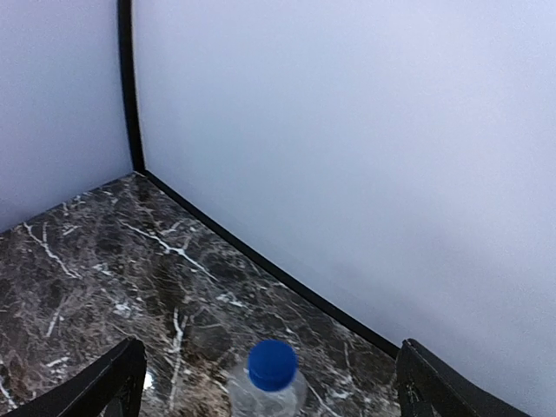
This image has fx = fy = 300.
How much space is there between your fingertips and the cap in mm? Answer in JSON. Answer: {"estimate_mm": 81}
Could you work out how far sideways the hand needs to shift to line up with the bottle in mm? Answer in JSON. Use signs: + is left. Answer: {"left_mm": 2}
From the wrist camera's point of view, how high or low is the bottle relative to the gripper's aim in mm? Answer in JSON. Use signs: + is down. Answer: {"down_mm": 76}
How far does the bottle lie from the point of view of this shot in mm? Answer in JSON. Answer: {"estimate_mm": 157}
